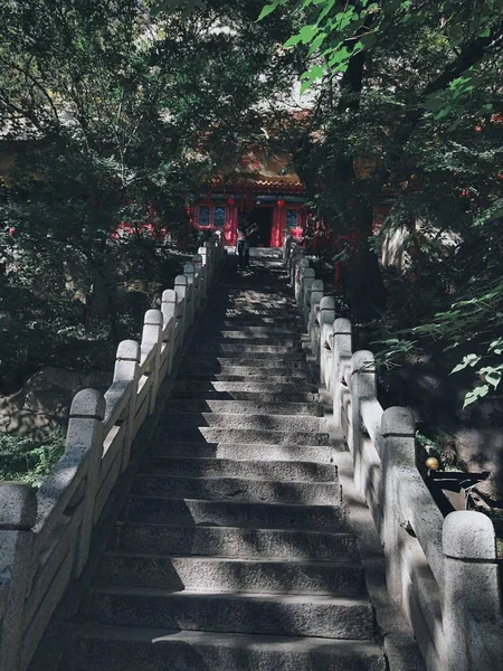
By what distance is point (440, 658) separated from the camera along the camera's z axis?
3.83 meters

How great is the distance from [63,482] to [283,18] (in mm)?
11138

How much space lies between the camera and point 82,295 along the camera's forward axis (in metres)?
16.9

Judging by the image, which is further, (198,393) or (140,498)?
(198,393)

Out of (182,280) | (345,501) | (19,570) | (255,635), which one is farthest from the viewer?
(182,280)

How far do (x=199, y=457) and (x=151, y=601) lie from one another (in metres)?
2.22

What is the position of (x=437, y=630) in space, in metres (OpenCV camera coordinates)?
(1.00, 1.58, 3.84)

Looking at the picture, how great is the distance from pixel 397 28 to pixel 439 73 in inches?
233

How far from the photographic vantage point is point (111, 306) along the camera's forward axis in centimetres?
1416

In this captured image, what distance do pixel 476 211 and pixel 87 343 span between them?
25.8 ft

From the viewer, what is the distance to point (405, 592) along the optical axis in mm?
4691

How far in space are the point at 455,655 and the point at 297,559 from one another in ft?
7.19

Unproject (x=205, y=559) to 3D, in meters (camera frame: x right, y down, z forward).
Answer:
(-0.35, 1.70, 5.43)

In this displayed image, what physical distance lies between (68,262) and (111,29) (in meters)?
4.54

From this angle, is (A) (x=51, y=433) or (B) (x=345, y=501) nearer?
(B) (x=345, y=501)

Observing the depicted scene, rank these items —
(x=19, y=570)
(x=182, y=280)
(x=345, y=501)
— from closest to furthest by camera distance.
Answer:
(x=19, y=570) < (x=345, y=501) < (x=182, y=280)

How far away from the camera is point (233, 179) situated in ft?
60.1

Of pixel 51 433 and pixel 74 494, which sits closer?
pixel 74 494

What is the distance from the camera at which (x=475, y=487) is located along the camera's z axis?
30.7 feet

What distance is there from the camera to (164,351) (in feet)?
28.5

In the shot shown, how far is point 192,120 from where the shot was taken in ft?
43.0

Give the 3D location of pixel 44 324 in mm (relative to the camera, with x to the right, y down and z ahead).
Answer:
(-3927, -201, 13555)

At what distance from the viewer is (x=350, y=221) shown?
11.8 metres
